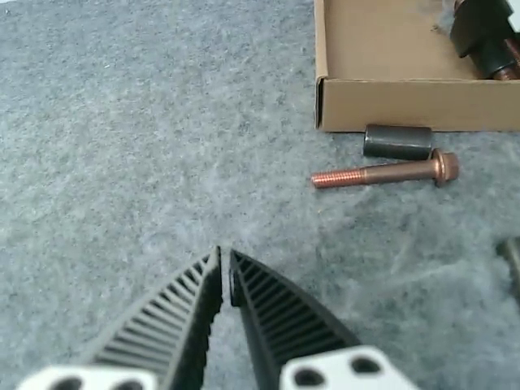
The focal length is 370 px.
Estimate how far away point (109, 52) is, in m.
0.28
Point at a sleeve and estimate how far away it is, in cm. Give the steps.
Location: (397, 142)
Opposite edges: (364, 141), (432, 144)
Size in the image = sqrt((432 - 364)**2 + (144 - 141)**2) = 68 px
Real size ~ 3.6 cm
Depth = focal length * real size / size in the image = 370 * 3.6 / 68 = 19.6 cm
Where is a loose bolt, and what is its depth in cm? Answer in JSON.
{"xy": [382, 172], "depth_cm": 20.1}
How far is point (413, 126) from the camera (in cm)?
21.1
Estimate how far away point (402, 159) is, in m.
0.21
